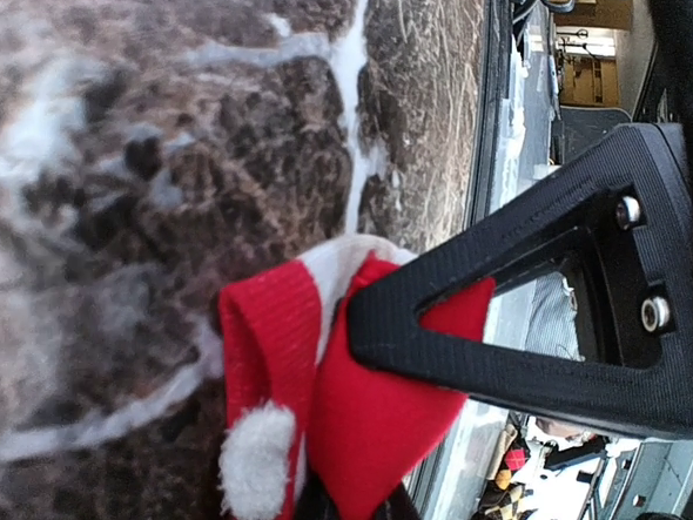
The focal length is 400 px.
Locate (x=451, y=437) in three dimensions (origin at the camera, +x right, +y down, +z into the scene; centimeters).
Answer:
(6.6, 11.0, 22.9)

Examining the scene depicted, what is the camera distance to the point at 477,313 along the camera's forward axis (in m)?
0.083

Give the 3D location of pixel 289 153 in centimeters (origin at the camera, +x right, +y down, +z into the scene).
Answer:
(-1.0, -2.0, 7.2)

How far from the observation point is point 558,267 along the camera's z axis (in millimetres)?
106

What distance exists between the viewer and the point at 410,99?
11.4 cm

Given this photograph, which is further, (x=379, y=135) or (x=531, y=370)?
(x=379, y=135)

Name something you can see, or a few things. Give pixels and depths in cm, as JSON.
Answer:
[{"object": "red sock", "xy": [369, 421], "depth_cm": 7.2}]

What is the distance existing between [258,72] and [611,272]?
0.273 ft

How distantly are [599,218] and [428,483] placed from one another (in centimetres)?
19.1

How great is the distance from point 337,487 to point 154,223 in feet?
0.186

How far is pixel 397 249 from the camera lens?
0.116 m

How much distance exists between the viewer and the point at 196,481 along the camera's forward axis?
2.38 inches

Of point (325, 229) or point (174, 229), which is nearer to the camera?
point (174, 229)

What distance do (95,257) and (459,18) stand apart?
0.553 feet

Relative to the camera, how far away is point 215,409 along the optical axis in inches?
2.50

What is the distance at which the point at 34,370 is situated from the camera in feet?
0.119

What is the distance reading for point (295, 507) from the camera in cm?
7.2
